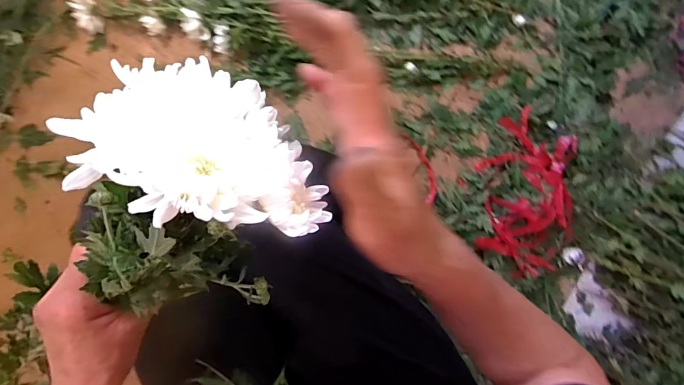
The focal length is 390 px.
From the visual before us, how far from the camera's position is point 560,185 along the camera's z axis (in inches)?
30.09

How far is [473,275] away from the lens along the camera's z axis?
10.43 inches

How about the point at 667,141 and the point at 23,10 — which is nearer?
the point at 23,10

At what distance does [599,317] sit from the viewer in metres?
0.830

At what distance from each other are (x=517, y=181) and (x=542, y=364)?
52.9cm

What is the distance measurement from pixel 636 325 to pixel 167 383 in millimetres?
888

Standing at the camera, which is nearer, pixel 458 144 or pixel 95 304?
pixel 95 304

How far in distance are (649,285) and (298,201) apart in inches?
34.14

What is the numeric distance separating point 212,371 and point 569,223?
2.352ft

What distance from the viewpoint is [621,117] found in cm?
82.3

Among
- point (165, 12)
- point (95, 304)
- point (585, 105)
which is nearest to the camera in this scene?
point (95, 304)

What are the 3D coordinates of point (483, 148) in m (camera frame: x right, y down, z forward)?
(0.290, -0.091, 0.790)

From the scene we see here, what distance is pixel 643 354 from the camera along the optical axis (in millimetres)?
791

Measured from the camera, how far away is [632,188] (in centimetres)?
81.1

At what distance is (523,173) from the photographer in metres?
0.777

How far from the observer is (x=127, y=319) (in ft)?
0.988

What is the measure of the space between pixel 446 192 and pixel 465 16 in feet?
1.124

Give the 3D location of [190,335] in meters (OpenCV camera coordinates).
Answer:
(-0.149, 0.140, 0.379)

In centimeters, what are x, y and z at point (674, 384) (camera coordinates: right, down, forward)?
(65.9, 38.1, 76.7)

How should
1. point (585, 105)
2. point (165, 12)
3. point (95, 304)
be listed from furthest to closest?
point (585, 105) > point (165, 12) > point (95, 304)

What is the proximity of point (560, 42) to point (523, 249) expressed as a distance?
0.424 meters

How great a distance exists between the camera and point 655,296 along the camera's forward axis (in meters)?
0.780
